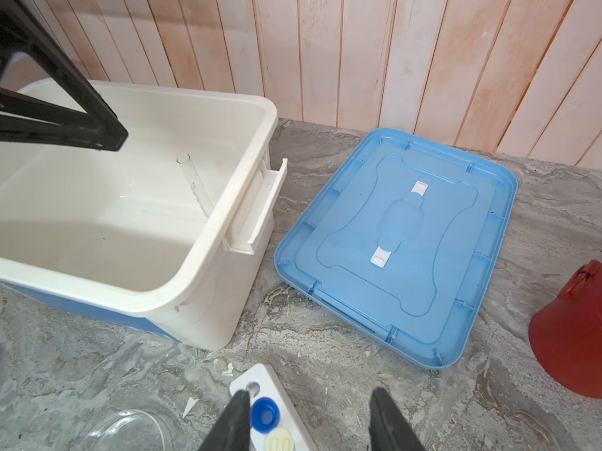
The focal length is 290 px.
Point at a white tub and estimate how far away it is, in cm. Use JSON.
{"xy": [88, 227], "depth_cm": 44.7}
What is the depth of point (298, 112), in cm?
57.3
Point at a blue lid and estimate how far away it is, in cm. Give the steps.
Pixel: (389, 249)
Opposite edges: (325, 185), (488, 282)
Span in the image = √((488 − 325)² + (282 − 185)²) = 190 px
Real span ≈ 25.3 cm
Distance from the camera = focal length × real span / span in the image = 290 × 25.3 / 190 = 38.6 cm
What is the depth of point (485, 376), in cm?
30.9
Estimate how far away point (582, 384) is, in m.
0.282
